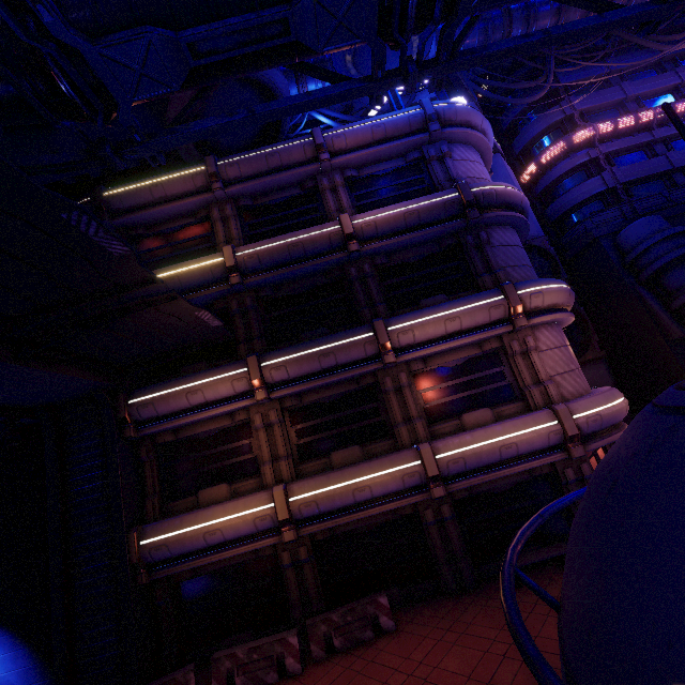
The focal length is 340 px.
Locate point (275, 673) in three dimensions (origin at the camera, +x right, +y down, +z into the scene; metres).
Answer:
(-1.80, 8.92, 9.23)

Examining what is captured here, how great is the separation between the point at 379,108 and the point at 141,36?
29.4m

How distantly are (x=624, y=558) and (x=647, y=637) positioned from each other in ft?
1.61

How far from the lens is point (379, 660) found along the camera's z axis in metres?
8.84

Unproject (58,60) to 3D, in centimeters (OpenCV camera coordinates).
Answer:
(-347, -345, 419)

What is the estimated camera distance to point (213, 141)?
1625 centimetres

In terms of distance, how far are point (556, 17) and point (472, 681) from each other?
39.2 metres

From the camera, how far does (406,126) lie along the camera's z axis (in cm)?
1512

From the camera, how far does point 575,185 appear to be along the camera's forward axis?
1134 inches

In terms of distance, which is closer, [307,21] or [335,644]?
[307,21]

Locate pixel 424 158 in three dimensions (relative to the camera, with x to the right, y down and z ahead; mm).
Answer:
(3737, -8378, 15633)

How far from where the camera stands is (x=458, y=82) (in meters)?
16.2

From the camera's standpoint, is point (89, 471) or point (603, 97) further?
point (603, 97)

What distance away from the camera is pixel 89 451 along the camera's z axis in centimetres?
1205

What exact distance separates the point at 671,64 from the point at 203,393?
46551mm

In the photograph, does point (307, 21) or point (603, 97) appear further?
point (603, 97)

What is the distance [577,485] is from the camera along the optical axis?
38.7ft

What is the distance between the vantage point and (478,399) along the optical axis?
13.0 metres

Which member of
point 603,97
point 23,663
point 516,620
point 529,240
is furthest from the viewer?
point 603,97

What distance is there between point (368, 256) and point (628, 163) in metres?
28.7

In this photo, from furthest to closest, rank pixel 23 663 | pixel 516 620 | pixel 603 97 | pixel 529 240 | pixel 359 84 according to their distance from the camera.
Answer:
pixel 603 97, pixel 529 240, pixel 23 663, pixel 359 84, pixel 516 620

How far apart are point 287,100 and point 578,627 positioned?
24.3 feet

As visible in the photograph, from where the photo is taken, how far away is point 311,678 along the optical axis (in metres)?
8.93
